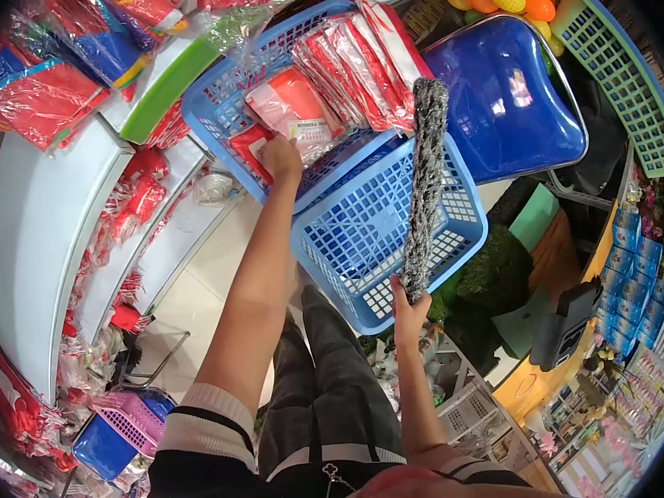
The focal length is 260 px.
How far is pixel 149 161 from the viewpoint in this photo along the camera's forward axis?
448mm

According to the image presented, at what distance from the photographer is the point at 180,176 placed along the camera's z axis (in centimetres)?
50.9

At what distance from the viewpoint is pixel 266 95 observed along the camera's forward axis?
445mm

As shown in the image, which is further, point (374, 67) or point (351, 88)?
point (351, 88)

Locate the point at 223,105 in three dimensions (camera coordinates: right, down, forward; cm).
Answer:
(-24.4, -33.0, 47.9)

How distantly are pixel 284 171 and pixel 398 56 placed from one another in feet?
0.96

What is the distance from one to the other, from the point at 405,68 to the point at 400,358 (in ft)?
1.60

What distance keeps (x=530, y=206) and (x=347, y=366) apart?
4.238 ft

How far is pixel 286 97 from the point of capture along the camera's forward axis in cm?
47.0

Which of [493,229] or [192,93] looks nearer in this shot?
[192,93]

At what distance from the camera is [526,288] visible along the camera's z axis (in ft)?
3.51

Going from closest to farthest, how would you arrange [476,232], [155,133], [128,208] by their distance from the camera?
[155,133], [128,208], [476,232]

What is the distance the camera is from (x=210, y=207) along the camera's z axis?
0.82 meters

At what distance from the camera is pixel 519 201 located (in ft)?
3.78

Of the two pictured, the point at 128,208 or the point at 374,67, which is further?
the point at 128,208

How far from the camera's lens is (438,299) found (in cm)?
120.4

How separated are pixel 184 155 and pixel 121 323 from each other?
3.005 feet

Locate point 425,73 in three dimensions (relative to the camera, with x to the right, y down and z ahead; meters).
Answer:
(0.177, -0.324, 0.368)

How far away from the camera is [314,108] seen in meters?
0.50

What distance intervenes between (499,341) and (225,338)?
1519 millimetres

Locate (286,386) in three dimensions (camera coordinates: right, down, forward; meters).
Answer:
(-0.138, 0.427, 0.703)

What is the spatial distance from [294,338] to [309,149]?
2.464 ft

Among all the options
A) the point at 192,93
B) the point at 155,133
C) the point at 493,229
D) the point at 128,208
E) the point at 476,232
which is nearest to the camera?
the point at 192,93
